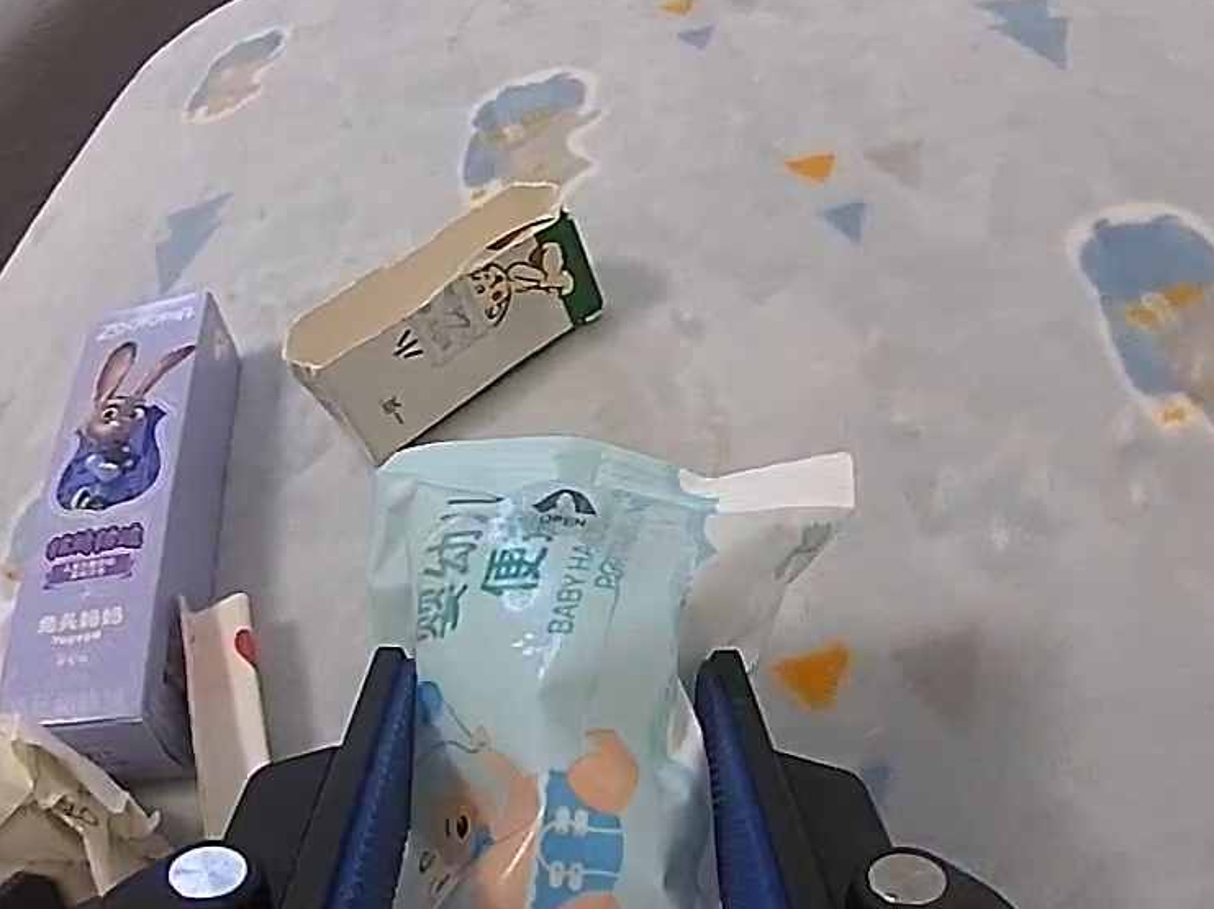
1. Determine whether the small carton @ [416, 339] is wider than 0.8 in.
yes
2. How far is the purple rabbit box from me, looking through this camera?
10 in
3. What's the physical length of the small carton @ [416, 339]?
3 in
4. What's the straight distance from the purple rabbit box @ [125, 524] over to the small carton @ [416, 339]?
4 in
